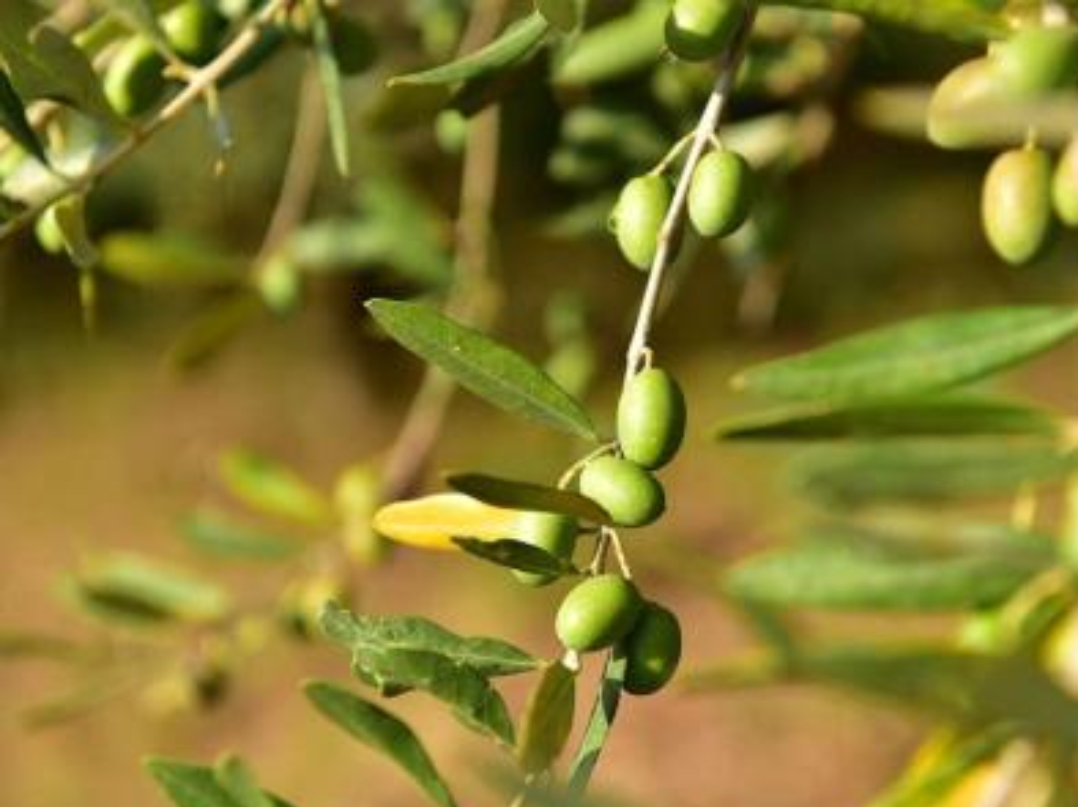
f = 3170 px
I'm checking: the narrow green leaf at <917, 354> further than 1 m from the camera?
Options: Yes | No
No

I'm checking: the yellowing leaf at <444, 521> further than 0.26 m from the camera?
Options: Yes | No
Yes

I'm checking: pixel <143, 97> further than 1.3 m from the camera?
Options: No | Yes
No

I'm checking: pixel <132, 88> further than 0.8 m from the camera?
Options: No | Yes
No

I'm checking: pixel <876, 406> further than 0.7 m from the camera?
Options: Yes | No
No

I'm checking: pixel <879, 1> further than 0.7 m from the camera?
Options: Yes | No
No

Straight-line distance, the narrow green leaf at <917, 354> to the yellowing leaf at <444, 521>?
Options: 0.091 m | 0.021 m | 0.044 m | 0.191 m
0.091 m

